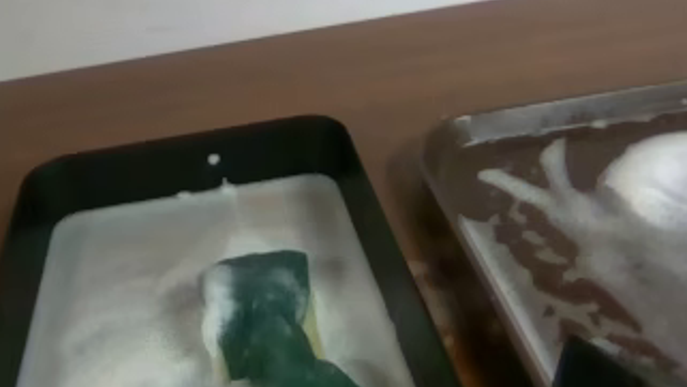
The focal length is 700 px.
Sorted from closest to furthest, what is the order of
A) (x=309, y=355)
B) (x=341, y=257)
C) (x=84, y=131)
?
(x=309, y=355) < (x=341, y=257) < (x=84, y=131)

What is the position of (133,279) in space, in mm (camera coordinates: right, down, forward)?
(-111, 46, 359)

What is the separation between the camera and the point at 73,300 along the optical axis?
348mm

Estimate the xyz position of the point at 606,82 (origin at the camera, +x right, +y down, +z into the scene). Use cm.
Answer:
(17.5, -7.7, 50.4)

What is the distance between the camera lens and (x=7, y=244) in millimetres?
335

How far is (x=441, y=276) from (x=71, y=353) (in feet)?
0.597

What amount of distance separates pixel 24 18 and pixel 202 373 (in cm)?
39.6

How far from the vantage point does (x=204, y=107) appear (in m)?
0.514

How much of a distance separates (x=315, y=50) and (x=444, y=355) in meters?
0.354

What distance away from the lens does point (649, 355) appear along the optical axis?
31.4cm

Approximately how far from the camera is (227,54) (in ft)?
1.938

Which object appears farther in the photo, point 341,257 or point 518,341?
point 341,257

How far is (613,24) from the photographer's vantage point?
576 mm

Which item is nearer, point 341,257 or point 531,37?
point 341,257

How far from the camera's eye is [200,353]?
31.8cm

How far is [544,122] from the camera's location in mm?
454

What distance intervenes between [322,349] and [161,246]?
0.381ft

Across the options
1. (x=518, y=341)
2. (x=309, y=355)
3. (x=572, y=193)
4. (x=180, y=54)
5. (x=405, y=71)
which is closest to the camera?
(x=309, y=355)

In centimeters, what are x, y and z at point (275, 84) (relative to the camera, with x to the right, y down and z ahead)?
(-5.4, -8.5, 53.8)

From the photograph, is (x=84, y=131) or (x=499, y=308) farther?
(x=84, y=131)

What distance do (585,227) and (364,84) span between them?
0.206 meters

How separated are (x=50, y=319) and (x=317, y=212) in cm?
15.4

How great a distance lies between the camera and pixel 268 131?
1.335ft
